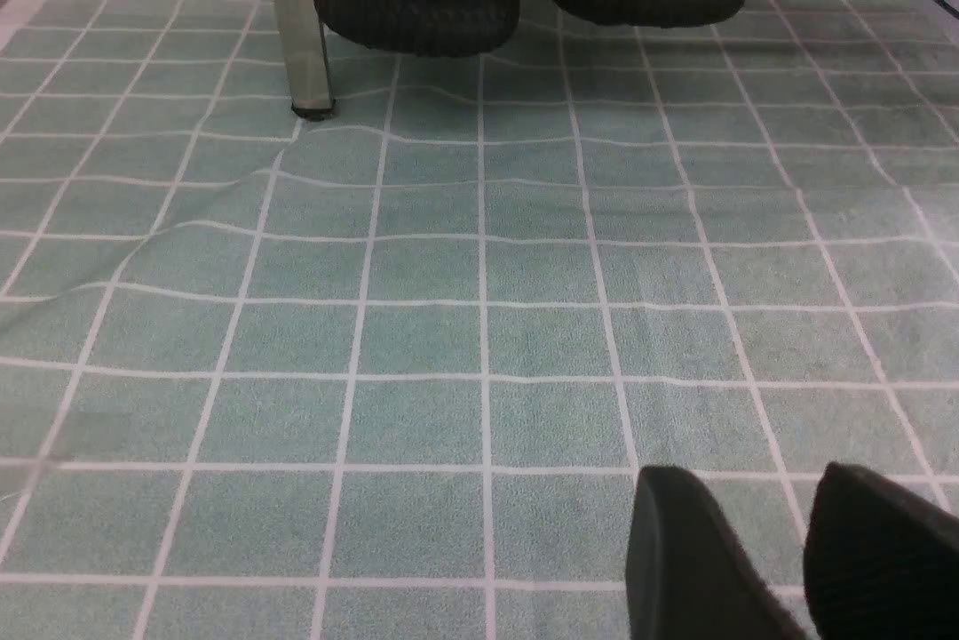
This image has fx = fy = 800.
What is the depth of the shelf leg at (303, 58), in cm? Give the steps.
Actual span ≈ 2.1 cm
Opposite edges: (284, 62), (326, 54)
Span in pixels = √((326 - 284)² + (62 - 54)²) = 43 px
Depth = focal length · actual span / span in pixels = 800 · 2.1 / 43 = 39.1 cm
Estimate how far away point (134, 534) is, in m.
0.24
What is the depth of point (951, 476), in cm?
25.4
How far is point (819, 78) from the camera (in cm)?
43.6
